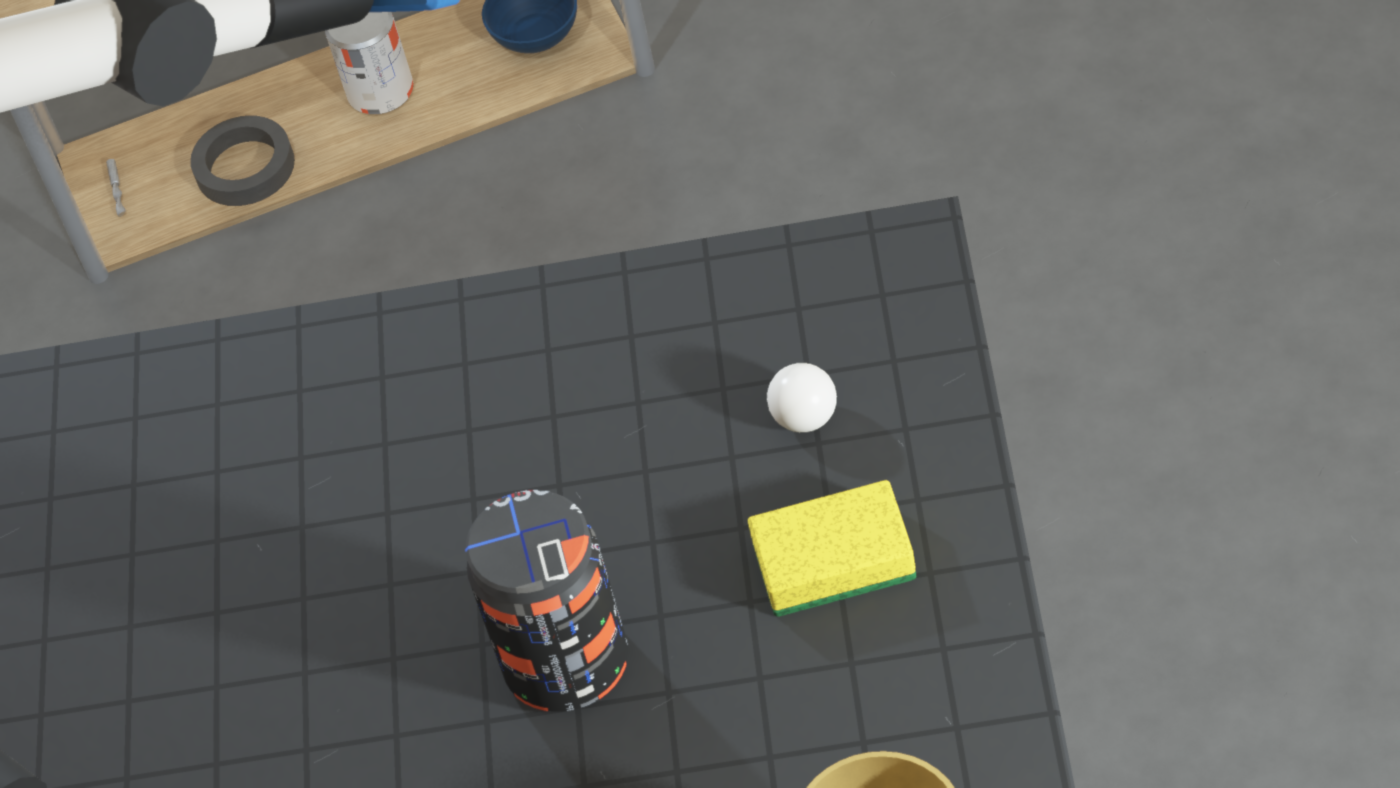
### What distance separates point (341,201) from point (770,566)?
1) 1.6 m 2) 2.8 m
1

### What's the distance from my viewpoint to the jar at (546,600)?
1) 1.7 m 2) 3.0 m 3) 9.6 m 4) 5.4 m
1

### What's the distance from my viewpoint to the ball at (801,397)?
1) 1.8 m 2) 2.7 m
1

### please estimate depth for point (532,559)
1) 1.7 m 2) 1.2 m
1

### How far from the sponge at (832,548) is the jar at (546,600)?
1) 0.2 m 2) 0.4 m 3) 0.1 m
1

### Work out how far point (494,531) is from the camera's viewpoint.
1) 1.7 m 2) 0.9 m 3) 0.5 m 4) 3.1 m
1

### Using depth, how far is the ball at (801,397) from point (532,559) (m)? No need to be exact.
0.2 m

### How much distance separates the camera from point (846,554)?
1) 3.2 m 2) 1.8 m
2

